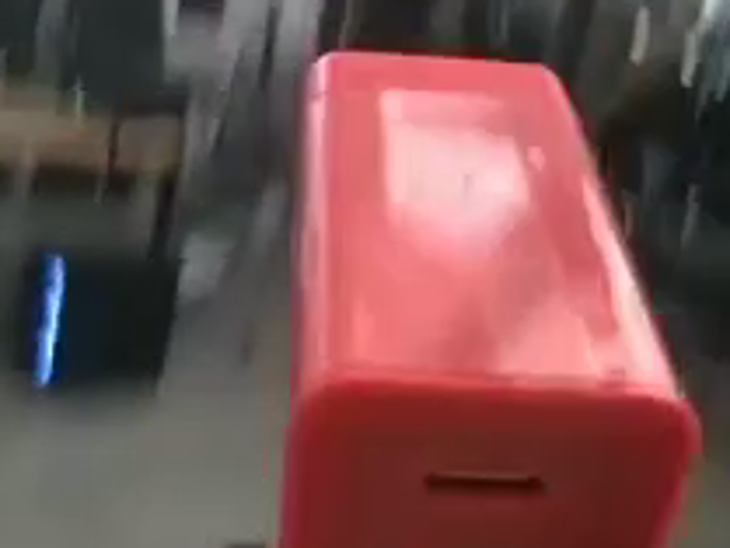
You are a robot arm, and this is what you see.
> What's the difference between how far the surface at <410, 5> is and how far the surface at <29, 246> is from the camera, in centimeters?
108 cm
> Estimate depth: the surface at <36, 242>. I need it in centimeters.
386 cm
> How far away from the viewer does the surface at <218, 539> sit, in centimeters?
306 cm
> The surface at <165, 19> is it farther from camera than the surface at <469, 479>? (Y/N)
Y
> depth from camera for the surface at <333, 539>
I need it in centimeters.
8 cm
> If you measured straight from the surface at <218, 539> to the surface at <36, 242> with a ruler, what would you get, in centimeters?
136 cm
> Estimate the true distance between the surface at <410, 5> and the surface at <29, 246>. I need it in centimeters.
201 cm
